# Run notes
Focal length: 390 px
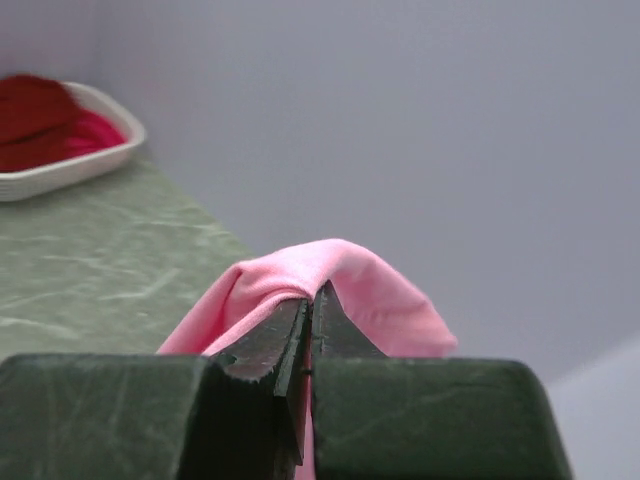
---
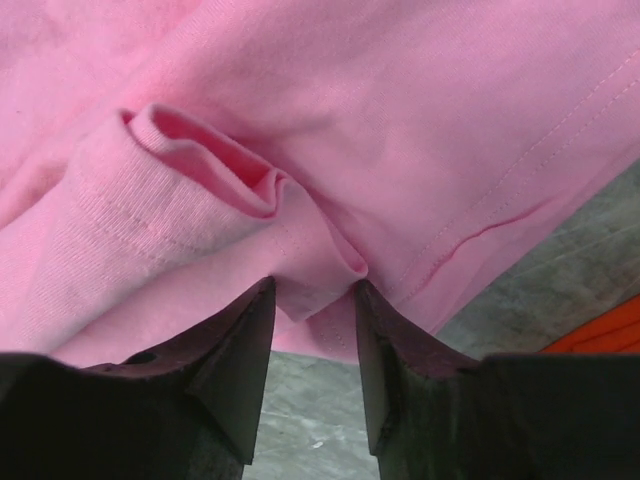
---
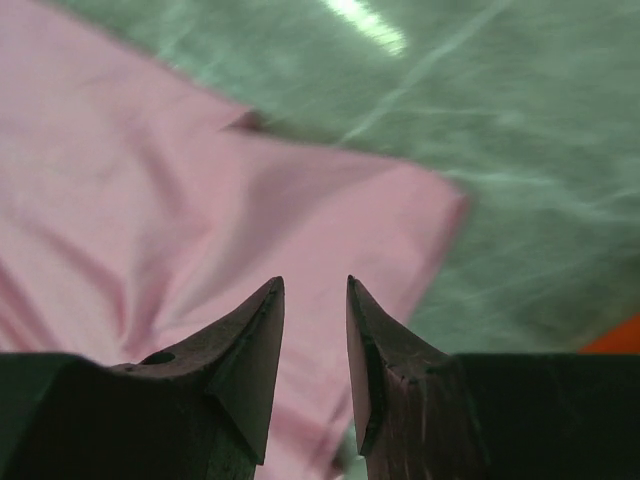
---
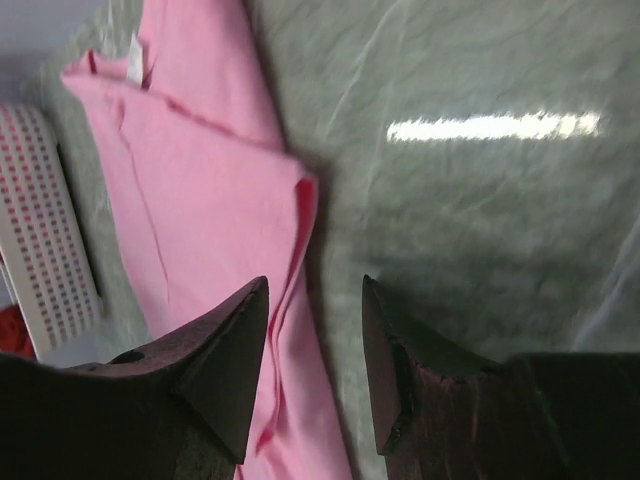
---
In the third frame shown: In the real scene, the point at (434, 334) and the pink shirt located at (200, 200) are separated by 16.0 centimeters, point to point.
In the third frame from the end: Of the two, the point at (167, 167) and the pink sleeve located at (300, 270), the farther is the pink sleeve located at (300, 270).
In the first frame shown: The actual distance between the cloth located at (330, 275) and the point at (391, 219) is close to 59.0 centimeters.
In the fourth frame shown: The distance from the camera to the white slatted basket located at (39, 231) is 46.1 centimeters.
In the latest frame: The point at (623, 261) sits 9.0 centimeters from the camera.
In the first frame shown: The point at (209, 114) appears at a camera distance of 82.4 centimeters.
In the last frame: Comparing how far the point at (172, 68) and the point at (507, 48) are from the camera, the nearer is the point at (507, 48).
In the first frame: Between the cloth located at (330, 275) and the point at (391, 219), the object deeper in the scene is the point at (391, 219).
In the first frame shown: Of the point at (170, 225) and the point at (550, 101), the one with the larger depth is the point at (170, 225).
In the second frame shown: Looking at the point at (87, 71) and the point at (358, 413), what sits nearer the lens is the point at (87, 71).
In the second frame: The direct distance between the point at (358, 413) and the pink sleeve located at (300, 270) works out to 9.5 centimeters.
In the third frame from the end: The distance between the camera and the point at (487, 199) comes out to 13.4 centimeters.
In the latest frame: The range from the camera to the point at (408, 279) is 13.7 centimeters.
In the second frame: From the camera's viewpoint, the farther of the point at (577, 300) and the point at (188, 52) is the point at (577, 300).
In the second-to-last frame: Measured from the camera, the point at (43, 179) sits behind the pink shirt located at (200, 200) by 4.1 centimeters.
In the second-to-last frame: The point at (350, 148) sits 20.4 centimeters from the camera.
